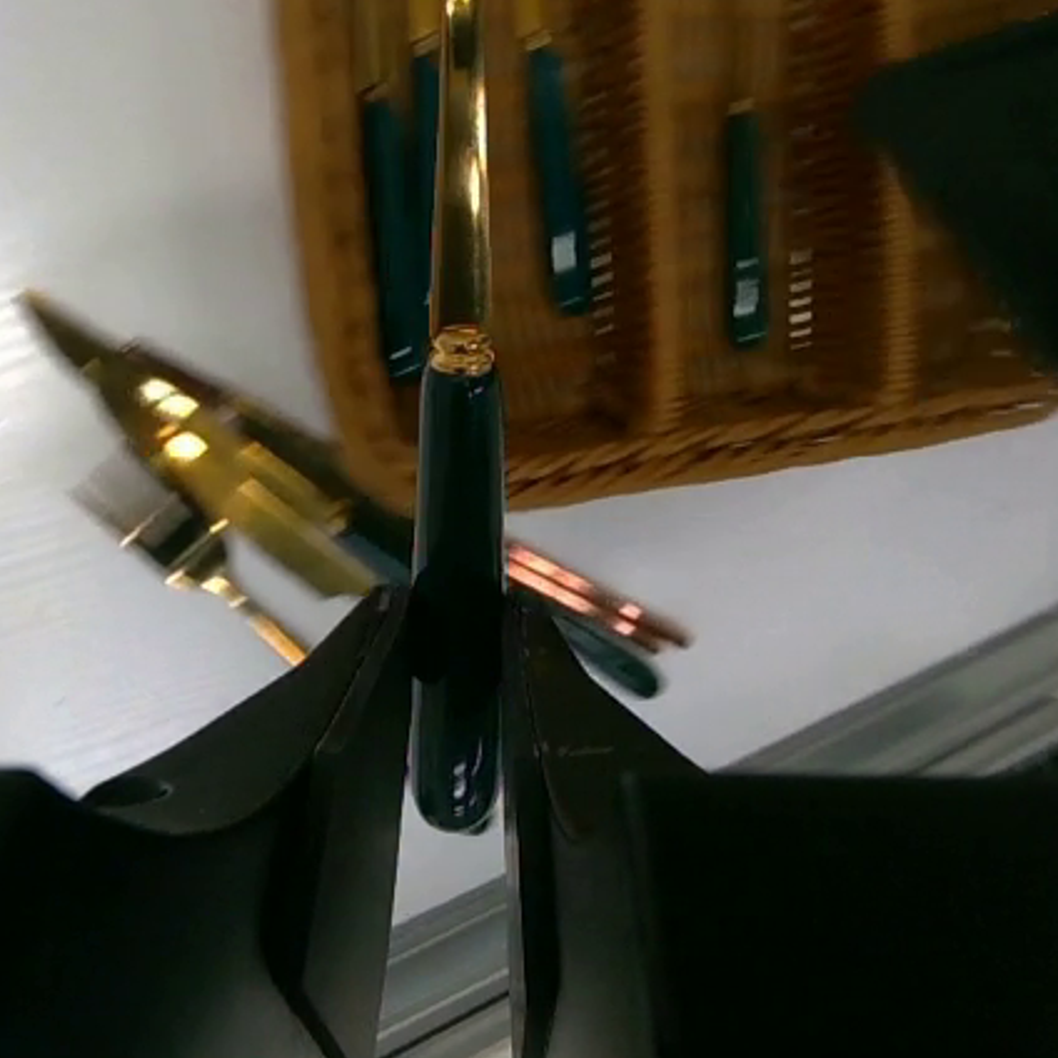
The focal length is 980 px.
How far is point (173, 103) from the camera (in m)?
0.280
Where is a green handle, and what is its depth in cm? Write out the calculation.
Location: (747, 220)
Edge pixels: (748, 111), (748, 345)
Apparent size = 345 - 111 = 234 px
Real size ≈ 8.0 cm
Depth = focal length × real size / apparent size = 980 × 8.0 / 234 = 33.5 cm
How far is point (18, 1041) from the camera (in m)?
0.034
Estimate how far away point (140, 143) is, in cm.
27.9
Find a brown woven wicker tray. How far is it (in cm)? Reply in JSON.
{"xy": [884, 358], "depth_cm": 32.2}
